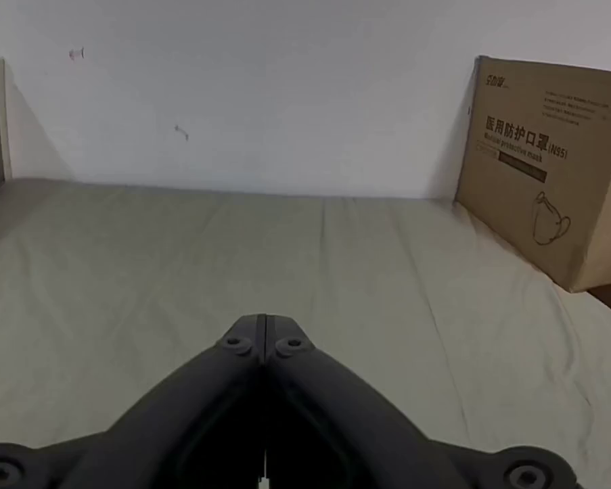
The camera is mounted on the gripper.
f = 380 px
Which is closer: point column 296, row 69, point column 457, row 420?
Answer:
Point column 457, row 420.
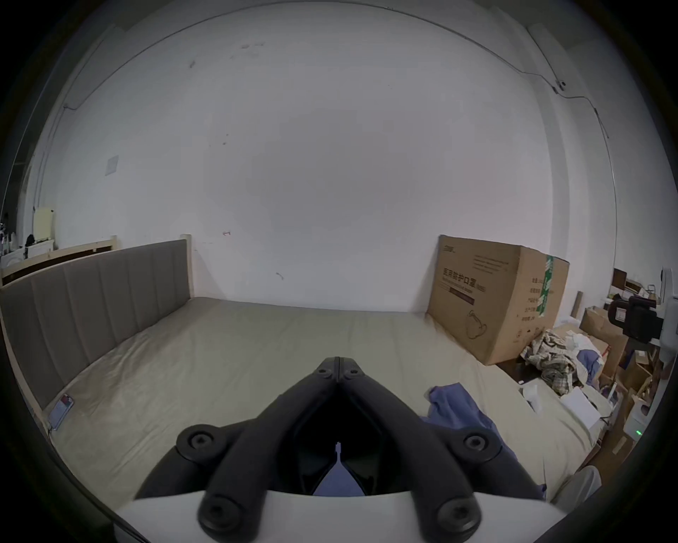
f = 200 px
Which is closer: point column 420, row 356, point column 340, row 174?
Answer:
Point column 420, row 356.
